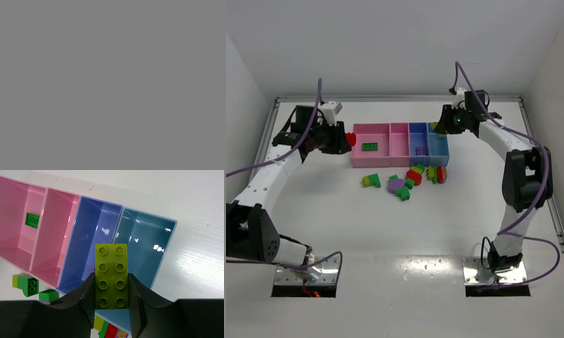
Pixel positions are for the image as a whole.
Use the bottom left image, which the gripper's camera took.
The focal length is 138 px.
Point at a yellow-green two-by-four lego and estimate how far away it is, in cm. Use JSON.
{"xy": [112, 275], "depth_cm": 13.1}
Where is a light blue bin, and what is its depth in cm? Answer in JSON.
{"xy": [147, 247], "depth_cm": 24.8}
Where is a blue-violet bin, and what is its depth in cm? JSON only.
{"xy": [91, 236], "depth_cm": 28.0}
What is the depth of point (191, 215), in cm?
22.3
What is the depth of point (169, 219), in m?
0.170
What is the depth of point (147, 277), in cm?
25.0
